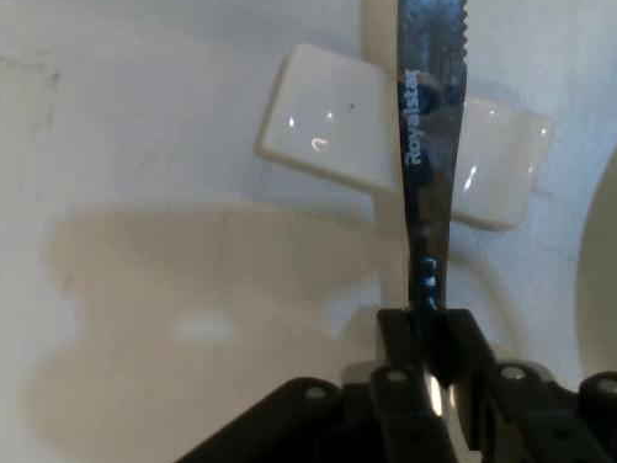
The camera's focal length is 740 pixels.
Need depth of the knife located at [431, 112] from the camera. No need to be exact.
7 in or so.
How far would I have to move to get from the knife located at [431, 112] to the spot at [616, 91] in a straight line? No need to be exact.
It's about 3 in.
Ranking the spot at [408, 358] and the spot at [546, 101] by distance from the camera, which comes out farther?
The spot at [546, 101] is further.
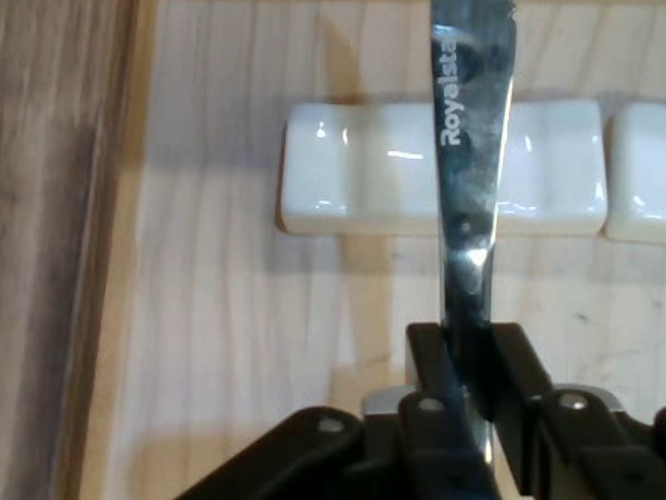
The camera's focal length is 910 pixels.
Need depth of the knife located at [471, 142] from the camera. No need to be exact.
7 in or so.
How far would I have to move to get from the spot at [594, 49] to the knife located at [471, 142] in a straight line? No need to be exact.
It's about 7 in.
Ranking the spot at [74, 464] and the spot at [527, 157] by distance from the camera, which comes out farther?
The spot at [527, 157] is further.
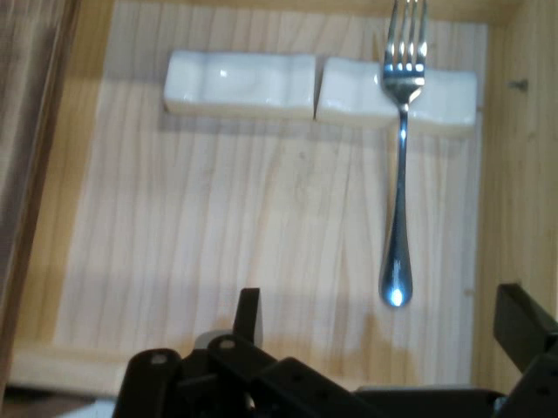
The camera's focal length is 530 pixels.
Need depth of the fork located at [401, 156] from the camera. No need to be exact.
14 in or so.
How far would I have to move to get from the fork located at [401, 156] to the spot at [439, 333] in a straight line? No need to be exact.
It's about 5 in.
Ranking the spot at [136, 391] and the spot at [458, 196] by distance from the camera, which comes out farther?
The spot at [458, 196] is further.
